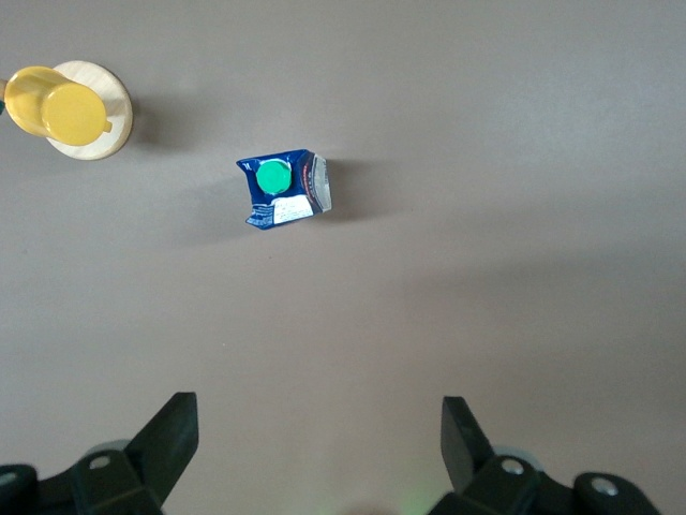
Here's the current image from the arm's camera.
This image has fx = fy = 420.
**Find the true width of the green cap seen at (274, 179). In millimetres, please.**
Around 34 millimetres

